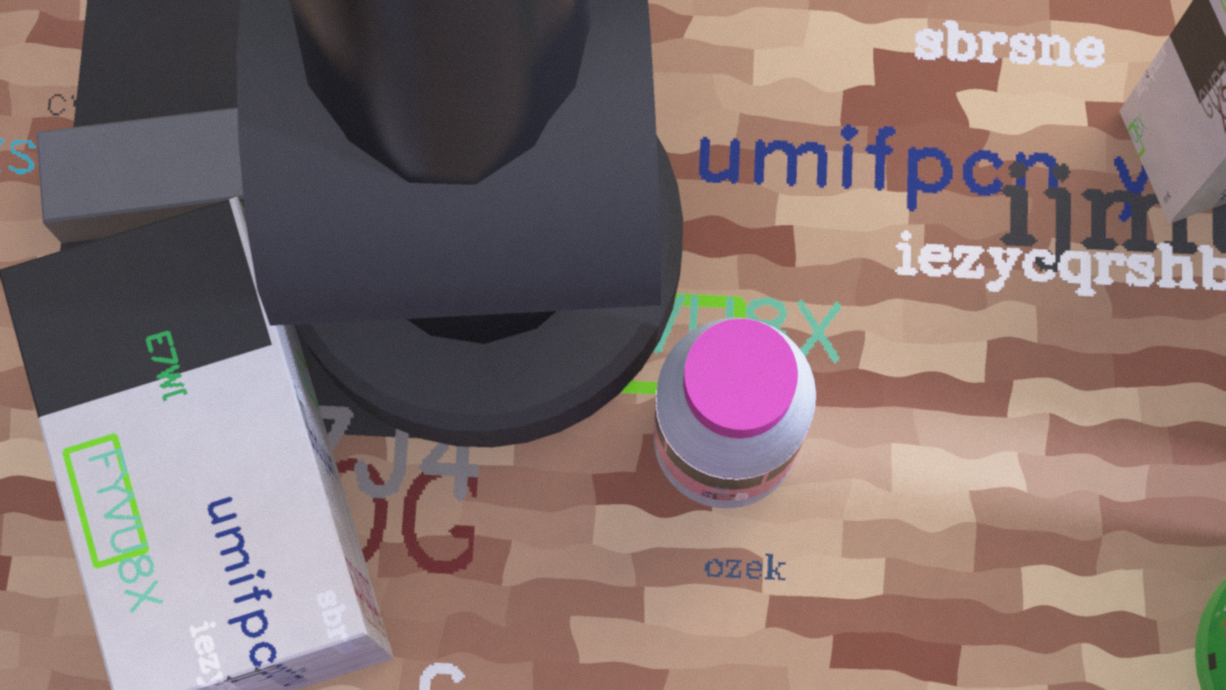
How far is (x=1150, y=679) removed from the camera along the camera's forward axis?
67.5cm

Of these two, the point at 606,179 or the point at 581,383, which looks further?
the point at 581,383

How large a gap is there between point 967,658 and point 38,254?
1.010ft

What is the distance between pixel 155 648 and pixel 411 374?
11.1cm

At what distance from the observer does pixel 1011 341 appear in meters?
0.70

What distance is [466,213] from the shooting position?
0.55 m

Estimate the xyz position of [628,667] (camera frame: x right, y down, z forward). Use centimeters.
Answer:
(0.5, 9.5, 67.7)

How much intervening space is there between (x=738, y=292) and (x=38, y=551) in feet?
0.74

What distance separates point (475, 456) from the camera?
69.1 cm

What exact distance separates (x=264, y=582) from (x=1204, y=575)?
0.915 feet

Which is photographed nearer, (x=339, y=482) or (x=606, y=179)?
(x=606, y=179)

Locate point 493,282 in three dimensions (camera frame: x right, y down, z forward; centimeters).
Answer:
(-3.0, -1.5, 56.6)

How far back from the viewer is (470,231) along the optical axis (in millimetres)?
554

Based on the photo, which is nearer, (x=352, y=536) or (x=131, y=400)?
(x=131, y=400)

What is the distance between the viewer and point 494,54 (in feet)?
1.68

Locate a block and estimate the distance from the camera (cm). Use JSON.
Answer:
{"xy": [136, 172], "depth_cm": 68.5}

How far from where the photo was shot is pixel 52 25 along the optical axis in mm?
722

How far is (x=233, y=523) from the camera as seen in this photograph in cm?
61.1
